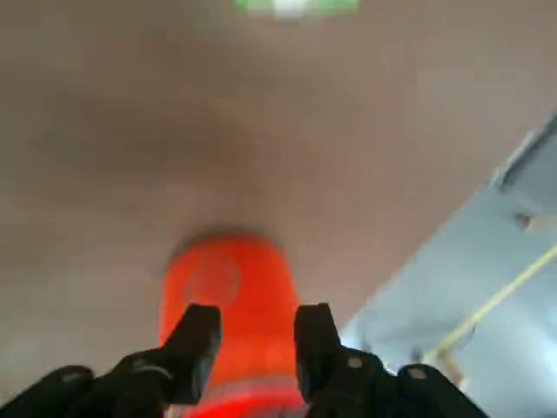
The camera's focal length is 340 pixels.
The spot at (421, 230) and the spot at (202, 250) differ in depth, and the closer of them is the spot at (202, 250).
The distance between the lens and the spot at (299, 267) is 52.2 centimeters.
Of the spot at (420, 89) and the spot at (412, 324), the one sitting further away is the spot at (412, 324).
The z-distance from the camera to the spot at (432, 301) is 203.4 centimeters.
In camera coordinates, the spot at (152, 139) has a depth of 35.3 centimeters.
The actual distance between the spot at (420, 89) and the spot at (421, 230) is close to 23.3 centimeters.
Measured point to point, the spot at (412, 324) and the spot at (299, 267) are 191.5 centimeters apart.
